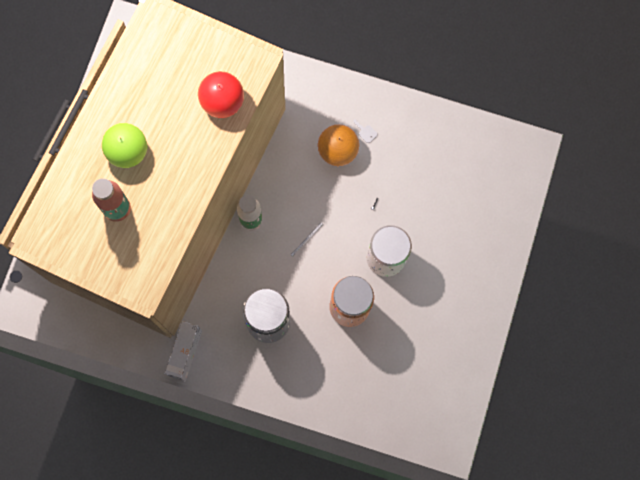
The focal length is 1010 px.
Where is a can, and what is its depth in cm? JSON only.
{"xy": [388, 250], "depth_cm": 176.5}
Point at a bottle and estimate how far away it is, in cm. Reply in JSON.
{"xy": [110, 200], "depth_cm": 150.5}
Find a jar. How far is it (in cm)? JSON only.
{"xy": [351, 301], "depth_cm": 171.6}
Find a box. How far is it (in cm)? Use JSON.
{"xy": [183, 351], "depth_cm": 176.0}
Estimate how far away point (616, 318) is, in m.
2.724
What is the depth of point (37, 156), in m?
1.823
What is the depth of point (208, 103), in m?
1.586
